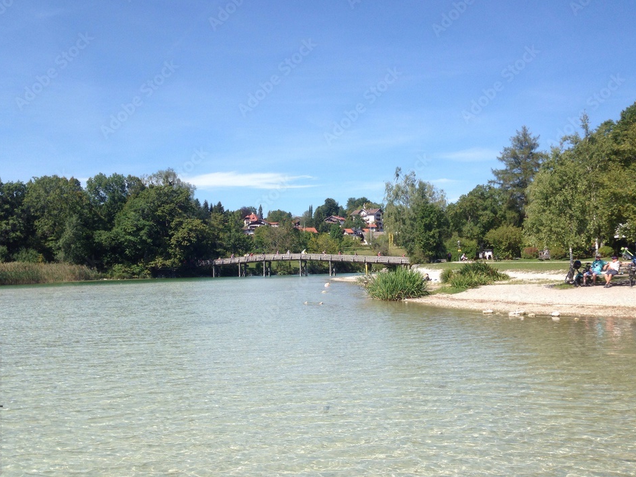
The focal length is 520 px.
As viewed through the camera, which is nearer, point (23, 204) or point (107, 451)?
point (107, 451)

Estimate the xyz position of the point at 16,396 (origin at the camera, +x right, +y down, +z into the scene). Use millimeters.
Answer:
(-5749, 3003, 9899)

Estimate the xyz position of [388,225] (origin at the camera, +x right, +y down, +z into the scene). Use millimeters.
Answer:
(8241, -1525, 60908)

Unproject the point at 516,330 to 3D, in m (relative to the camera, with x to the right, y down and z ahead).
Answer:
(6.33, 2.94, 16.59)

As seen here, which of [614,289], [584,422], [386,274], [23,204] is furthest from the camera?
[23,204]

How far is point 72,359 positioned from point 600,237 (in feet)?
88.8

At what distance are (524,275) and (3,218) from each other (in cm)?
6850

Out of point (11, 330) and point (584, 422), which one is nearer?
point (584, 422)

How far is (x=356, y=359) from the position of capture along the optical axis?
503 inches

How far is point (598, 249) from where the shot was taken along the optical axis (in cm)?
3997

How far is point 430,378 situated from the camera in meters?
10.7

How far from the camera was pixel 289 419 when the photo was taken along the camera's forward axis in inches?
325

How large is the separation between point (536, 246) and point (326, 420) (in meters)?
20.9

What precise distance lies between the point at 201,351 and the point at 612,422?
10.1 meters

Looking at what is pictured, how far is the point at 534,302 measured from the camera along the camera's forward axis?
23098mm

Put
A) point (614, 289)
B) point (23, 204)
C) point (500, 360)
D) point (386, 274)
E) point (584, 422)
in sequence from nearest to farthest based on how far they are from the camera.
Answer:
point (584, 422) → point (500, 360) → point (614, 289) → point (386, 274) → point (23, 204)

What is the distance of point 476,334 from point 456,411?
813 cm

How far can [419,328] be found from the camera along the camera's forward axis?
1762 centimetres

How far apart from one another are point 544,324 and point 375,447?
12.6 m

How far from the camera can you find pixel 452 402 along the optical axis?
353 inches

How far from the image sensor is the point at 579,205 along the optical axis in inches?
971

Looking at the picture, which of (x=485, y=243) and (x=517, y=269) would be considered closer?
(x=517, y=269)

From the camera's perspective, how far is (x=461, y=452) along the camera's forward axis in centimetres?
677
